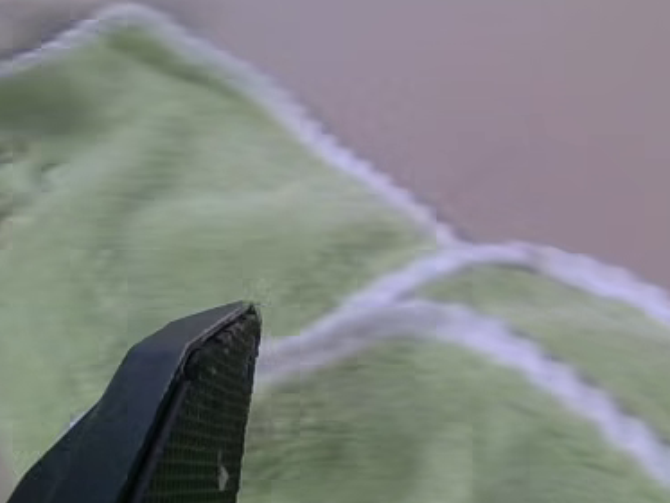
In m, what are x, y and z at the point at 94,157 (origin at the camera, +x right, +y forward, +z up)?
(-0.079, 0.246, 0.031)

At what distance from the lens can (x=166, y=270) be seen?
0.206 metres

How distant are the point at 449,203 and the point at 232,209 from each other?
0.215 feet

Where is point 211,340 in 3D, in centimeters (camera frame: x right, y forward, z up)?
(-1.4, 8.5, -1.1)

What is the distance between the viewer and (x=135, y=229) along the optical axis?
0.220 metres

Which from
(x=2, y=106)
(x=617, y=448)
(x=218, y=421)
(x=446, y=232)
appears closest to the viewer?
(x=218, y=421)

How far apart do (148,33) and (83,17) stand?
0.058m

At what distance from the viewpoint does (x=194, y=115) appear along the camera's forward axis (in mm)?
256

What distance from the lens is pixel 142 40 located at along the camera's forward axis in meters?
0.285

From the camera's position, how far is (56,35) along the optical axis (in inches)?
12.56

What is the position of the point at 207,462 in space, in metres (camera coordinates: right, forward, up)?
(-0.014, 0.079, -0.023)

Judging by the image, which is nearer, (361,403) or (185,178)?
(361,403)

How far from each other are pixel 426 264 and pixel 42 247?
0.115 metres

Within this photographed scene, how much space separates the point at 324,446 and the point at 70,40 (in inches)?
8.21

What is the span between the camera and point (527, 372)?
15.6 cm

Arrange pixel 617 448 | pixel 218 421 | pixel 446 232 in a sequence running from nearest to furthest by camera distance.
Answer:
pixel 218 421, pixel 617 448, pixel 446 232

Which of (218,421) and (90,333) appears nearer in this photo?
(218,421)

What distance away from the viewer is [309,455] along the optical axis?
0.150m

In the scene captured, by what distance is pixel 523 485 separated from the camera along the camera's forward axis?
5.48 inches

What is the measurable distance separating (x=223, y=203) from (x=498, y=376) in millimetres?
105

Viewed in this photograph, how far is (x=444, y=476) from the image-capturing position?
14.3 cm

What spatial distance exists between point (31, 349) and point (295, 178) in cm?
8.8

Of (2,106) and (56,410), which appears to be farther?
(2,106)
